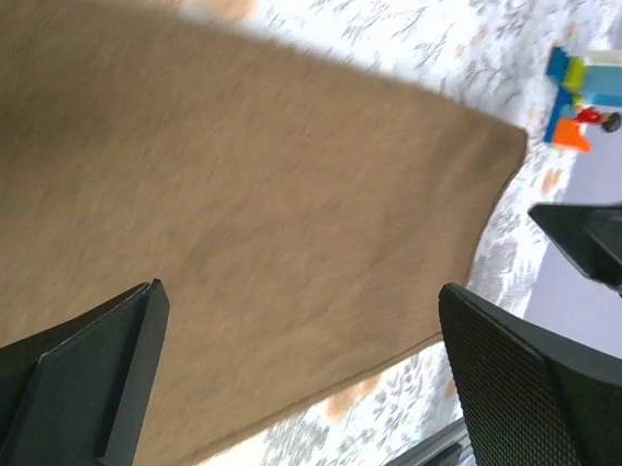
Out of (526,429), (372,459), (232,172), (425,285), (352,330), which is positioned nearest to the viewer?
(526,429)

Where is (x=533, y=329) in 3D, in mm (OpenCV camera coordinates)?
(48, 21, 101)

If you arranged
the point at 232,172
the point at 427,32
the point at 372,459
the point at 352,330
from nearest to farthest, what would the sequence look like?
the point at 232,172 → the point at 427,32 → the point at 352,330 → the point at 372,459

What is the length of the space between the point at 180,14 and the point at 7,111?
77 millimetres

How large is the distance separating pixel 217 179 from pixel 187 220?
2.5 centimetres

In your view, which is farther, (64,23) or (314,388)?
(314,388)

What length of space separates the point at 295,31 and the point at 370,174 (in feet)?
0.38

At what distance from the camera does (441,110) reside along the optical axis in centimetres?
37.1

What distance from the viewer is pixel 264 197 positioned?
25.4 cm

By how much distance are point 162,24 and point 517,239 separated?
55.1cm

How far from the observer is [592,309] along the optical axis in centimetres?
76.3

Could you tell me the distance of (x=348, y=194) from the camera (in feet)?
1.01

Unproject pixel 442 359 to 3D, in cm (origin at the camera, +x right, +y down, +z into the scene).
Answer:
(15.0, 14.4, 53.9)

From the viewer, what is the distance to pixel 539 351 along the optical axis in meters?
0.09

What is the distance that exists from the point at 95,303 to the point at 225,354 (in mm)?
89

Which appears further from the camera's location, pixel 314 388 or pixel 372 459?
pixel 372 459

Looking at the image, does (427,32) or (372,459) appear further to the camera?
(372,459)

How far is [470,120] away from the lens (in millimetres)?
414

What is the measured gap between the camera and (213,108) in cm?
21.4

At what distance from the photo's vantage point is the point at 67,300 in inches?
7.45

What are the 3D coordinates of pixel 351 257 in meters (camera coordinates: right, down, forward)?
(0.028, 0.017, 0.333)

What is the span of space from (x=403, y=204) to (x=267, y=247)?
0.14 meters

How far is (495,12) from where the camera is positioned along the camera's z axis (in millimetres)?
395
